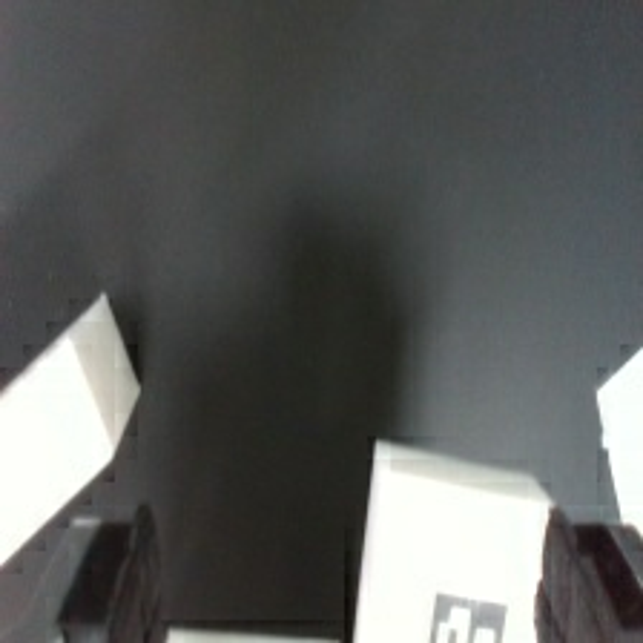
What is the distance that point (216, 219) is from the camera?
0.482 ft

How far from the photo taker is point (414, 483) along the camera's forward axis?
4.19 inches

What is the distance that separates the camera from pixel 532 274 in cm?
16.5

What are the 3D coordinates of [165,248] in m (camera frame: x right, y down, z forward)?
(-0.052, -0.012, 0.146)

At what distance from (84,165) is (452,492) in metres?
0.119

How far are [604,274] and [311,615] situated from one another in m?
0.131

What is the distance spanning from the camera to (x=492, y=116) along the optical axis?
155 mm

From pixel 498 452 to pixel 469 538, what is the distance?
71mm

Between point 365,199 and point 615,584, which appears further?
point 365,199

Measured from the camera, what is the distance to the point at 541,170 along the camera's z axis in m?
0.160

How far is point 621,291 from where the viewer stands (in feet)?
0.563

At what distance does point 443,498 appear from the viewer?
0.107 meters

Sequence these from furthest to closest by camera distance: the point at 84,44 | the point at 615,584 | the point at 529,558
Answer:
the point at 84,44, the point at 529,558, the point at 615,584

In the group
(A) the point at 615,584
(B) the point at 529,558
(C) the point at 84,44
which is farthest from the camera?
(C) the point at 84,44

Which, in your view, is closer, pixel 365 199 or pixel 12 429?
pixel 12 429

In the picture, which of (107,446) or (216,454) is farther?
(216,454)

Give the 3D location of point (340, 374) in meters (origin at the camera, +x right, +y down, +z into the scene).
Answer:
(0.005, 0.012, 0.160)

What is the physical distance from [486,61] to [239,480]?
4.60 inches

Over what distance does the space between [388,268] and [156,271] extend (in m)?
0.077

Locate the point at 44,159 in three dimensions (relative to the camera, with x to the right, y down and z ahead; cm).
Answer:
(-8.5, -2.7, 13.7)

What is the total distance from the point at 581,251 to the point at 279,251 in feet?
0.361

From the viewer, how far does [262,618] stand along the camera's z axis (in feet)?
0.556

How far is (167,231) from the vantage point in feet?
0.476
